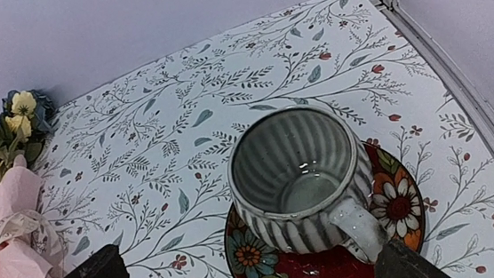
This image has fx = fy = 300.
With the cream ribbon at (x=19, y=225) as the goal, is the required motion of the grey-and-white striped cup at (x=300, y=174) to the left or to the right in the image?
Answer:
Left
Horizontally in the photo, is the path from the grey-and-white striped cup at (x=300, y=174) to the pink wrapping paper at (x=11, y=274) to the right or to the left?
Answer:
Left
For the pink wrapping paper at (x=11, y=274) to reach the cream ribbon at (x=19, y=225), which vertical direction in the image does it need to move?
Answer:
Up
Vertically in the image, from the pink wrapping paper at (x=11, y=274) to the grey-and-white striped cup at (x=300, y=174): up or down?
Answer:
Up
